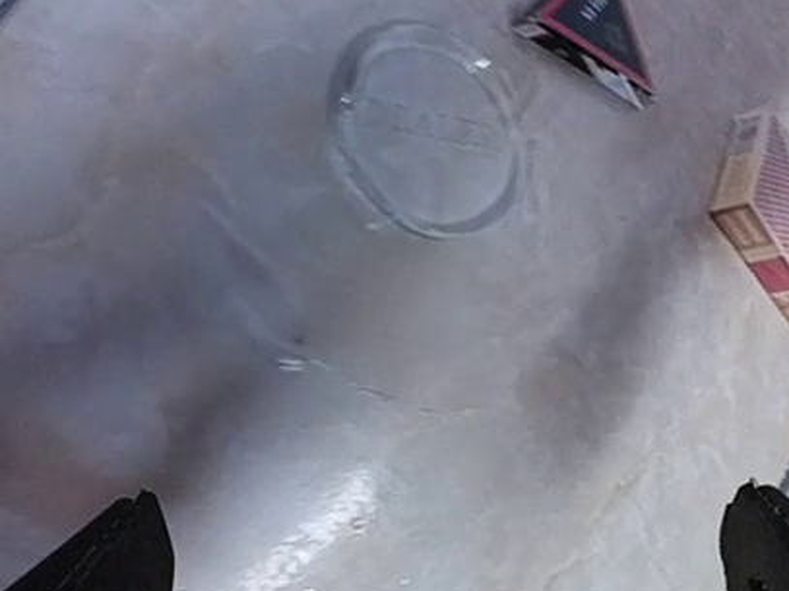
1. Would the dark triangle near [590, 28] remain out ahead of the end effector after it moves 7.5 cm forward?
Yes.
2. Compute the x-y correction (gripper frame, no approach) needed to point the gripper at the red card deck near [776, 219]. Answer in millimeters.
Right 147 mm, down 41 mm.
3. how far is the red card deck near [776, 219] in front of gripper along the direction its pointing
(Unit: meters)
0.179 m.
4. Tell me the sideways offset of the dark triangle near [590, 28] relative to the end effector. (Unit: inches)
Right 2.2 in.
